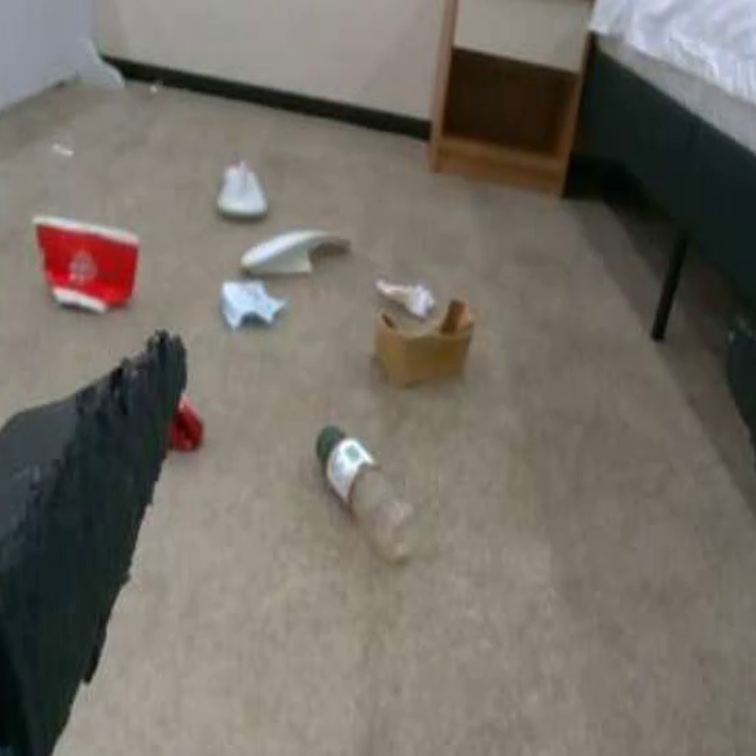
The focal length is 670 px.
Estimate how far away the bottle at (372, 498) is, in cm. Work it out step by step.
Actual span ≈ 16.0 cm
Edges: (323, 430), (404, 543)
Span in pixels = √((404 − 323)² + (543 − 430)²) = 139 px
Distance from the camera = focal length × actual span ÷ span in pixels = 670 × 16.0 ÷ 139 = 77.1 cm
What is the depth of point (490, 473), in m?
0.934
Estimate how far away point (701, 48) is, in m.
1.232
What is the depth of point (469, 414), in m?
1.036
